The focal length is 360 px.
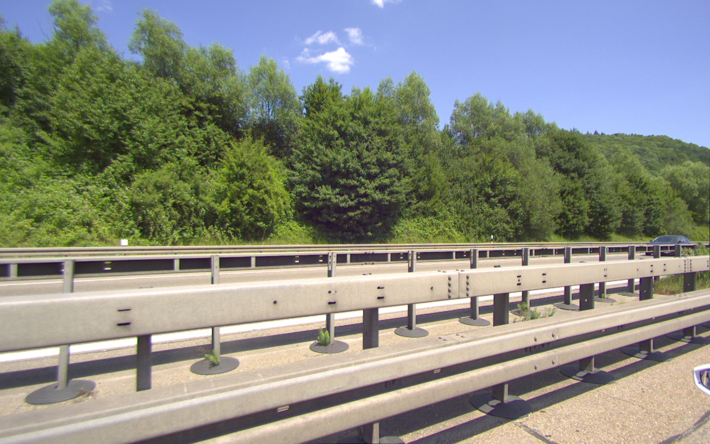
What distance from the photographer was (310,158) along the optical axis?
3119 centimetres

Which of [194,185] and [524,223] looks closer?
[194,185]

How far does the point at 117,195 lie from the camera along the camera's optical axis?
67.8 ft

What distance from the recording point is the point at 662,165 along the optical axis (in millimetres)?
66395

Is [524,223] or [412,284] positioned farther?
[524,223]

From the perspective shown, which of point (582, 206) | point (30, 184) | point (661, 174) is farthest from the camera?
point (661, 174)

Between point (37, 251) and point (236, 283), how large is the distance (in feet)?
33.9

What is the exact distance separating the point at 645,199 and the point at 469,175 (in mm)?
33937

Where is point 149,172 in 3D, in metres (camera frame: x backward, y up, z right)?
(-21.74, 3.01, -12.44)

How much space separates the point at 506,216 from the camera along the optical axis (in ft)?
113

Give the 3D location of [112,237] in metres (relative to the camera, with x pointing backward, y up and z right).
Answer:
(-19.55, -0.65, -13.16)

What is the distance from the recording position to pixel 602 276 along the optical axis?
11.8 feet

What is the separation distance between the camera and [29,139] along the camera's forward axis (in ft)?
73.9

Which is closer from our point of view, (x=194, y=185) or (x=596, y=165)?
(x=194, y=185)

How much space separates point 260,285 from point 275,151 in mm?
24791

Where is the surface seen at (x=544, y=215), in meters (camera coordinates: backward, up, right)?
(-36.03, 0.92, 18.46)

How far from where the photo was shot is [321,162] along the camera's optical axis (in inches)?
1054

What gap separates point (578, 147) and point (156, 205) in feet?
144

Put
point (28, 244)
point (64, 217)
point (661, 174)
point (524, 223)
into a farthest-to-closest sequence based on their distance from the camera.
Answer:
point (661, 174), point (524, 223), point (64, 217), point (28, 244)

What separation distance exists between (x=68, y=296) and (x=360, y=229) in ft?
65.1

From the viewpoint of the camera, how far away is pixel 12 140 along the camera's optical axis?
2251cm

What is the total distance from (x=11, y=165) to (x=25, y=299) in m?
18.9

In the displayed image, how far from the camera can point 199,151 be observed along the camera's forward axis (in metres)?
25.3
